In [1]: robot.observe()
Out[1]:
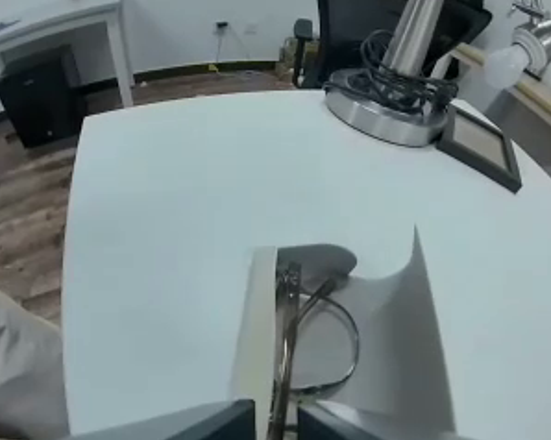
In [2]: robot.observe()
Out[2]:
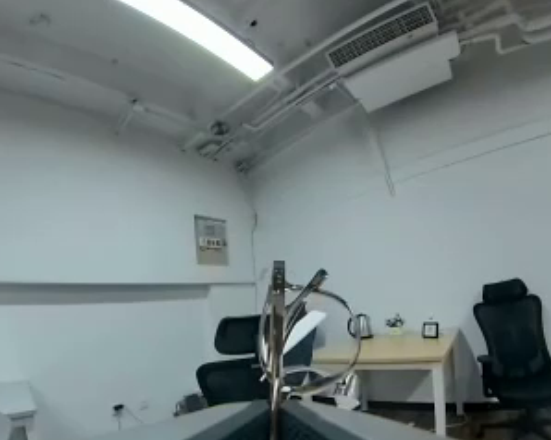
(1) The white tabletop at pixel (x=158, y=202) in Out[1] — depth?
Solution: 0.199 metres
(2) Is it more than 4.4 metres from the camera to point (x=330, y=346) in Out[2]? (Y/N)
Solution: N
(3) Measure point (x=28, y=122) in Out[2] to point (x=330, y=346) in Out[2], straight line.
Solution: 3.220 metres
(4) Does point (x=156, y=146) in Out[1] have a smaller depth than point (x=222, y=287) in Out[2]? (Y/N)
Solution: Y
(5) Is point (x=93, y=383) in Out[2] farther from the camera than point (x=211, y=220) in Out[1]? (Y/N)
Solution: Y
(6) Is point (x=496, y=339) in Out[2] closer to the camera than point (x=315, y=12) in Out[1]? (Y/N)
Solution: Y
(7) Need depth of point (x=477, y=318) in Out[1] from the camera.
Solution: 0.163 metres
